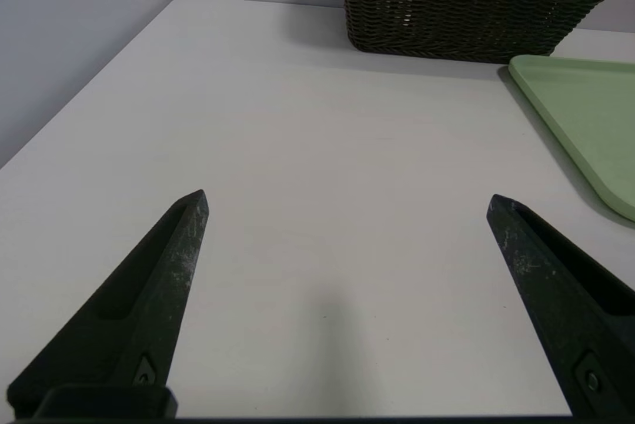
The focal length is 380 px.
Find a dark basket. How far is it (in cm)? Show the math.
Pixel: (461, 30)
Edge pixels: (348, 31), (569, 31)
Span in pixels = 569 - 348 = 221 px
Actual span ≈ 23.7 cm
Depth = focal length · actual span / span in pixels = 380 · 23.7 / 221 = 40.8 cm
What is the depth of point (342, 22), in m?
0.512
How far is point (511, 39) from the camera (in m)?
0.413
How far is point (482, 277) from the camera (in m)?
0.221
